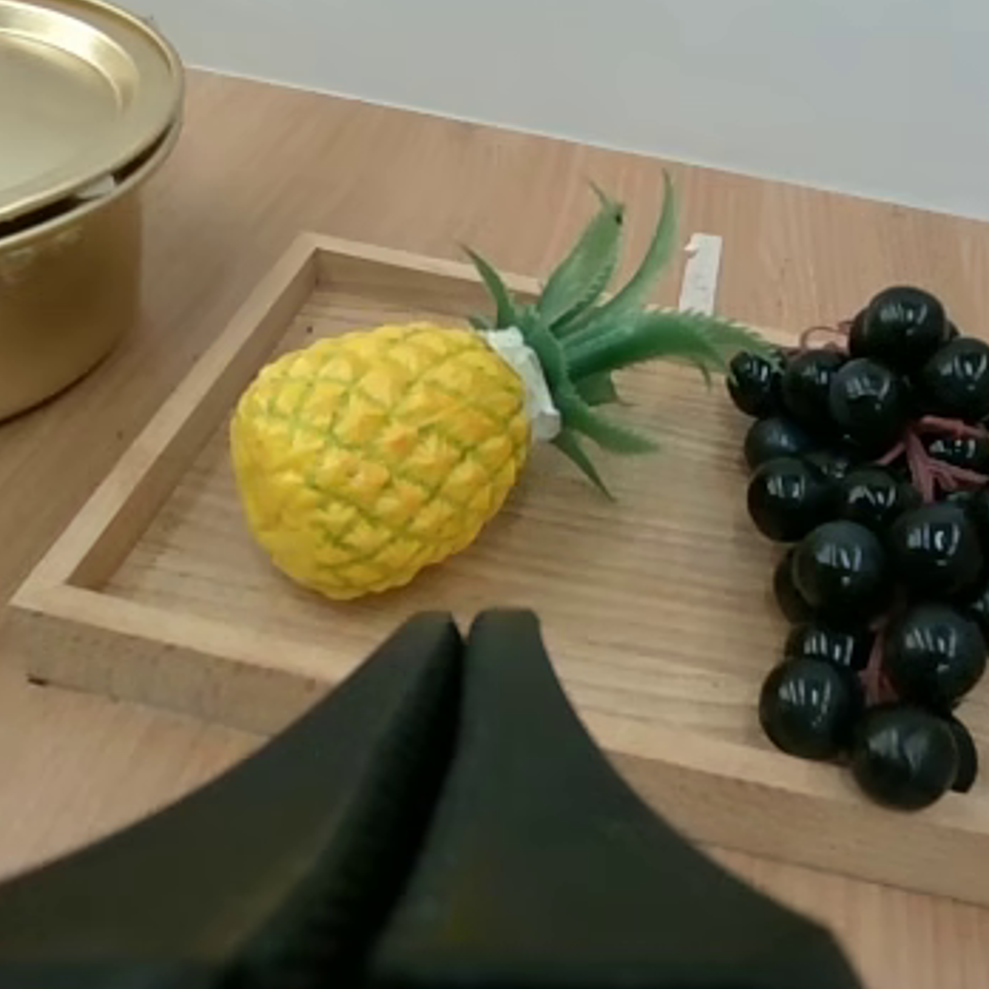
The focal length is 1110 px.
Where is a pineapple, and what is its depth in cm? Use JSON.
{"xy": [382, 441], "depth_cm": 22.8}
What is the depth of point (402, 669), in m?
0.096
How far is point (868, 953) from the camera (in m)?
0.217
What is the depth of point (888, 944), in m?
0.219
